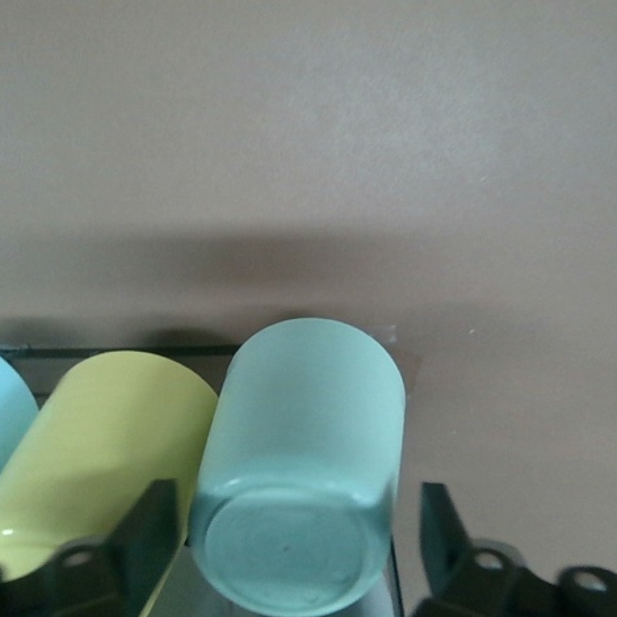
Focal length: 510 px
**Estimate the straight-line distance from the gripper tips to the pale mint green tapered cup @ x=290, y=512.**
2.2 centimetres.

